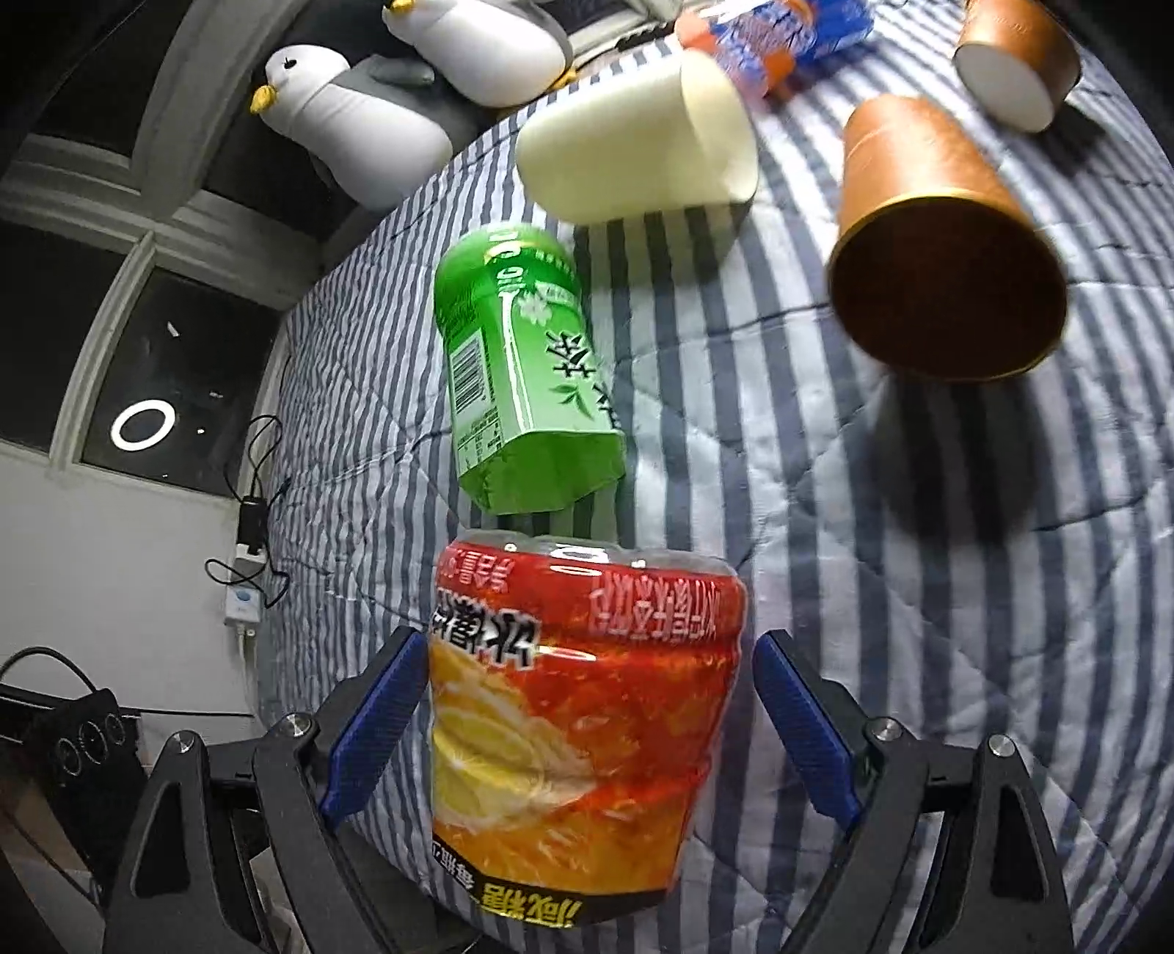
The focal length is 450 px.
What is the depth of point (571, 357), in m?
0.15
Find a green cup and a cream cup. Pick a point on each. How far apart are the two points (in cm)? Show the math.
Green cup: at (514, 368), depth ≈ 14.1 cm
Cream cup: at (639, 155), depth ≈ 13.7 cm
Offset in the image plane ≈ 10.3 cm
Depth offset = 14.1 - 13.7 = 0.4 cm
Distance = √(offset in the image plane² + depth offset²) = √(10.3² + 0.4²) = 10.3 cm
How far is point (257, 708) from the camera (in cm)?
45.0
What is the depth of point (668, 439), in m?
0.17
